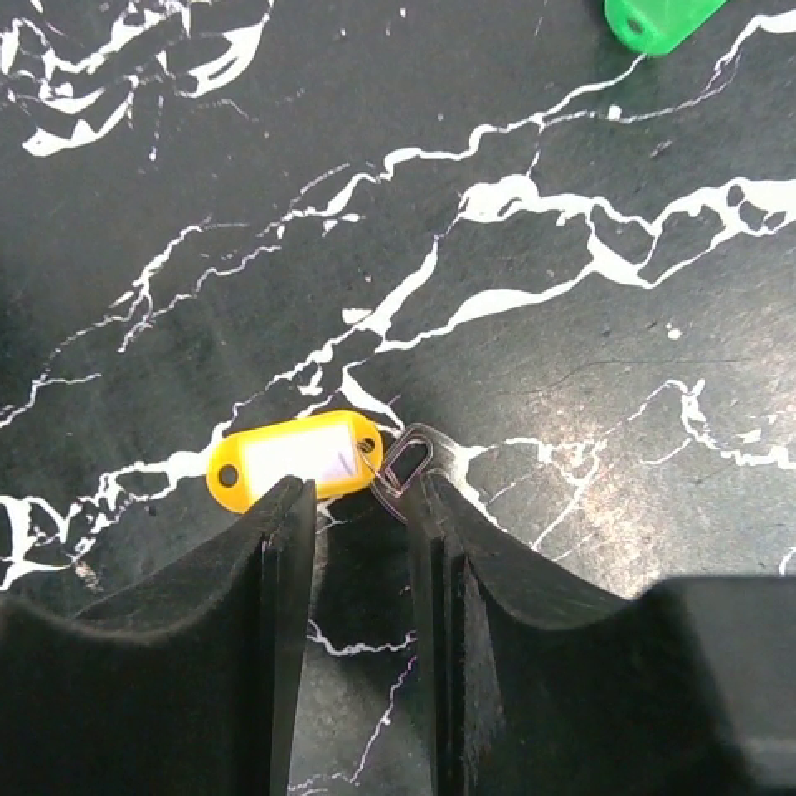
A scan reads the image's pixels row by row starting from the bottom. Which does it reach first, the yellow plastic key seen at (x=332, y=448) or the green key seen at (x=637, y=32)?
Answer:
the yellow plastic key
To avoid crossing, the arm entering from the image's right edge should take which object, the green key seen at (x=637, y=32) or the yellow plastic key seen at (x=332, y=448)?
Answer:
the green key
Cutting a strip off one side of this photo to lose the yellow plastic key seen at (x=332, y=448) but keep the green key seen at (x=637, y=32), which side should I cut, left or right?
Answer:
left
